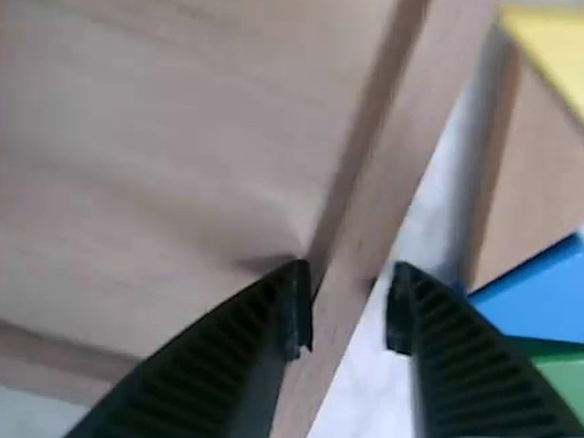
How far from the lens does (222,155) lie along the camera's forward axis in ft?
0.409

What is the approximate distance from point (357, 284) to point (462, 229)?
0.026 metres

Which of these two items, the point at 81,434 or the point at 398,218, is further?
the point at 398,218

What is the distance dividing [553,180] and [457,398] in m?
0.045

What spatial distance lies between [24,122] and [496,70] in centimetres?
9.4

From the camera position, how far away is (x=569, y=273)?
0.120 metres

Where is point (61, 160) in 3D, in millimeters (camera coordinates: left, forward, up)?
(48, 130, 12)

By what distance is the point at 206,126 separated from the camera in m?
0.122

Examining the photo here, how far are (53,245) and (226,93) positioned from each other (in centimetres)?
5.6

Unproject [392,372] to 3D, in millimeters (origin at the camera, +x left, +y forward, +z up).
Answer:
(-25, 153, -38)

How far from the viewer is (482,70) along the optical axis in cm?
11.2

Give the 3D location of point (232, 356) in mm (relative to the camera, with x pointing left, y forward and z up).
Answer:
(10, 103, -23)

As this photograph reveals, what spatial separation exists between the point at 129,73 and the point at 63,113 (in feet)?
0.056

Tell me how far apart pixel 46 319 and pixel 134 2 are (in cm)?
8.2

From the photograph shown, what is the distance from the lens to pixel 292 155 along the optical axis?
12.3 centimetres

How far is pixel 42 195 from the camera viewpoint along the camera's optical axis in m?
0.135

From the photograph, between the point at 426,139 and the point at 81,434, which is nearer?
the point at 81,434

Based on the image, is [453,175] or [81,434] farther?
[453,175]

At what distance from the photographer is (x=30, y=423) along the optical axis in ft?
0.556

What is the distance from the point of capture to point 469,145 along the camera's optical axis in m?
0.120

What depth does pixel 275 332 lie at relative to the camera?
0.113 m
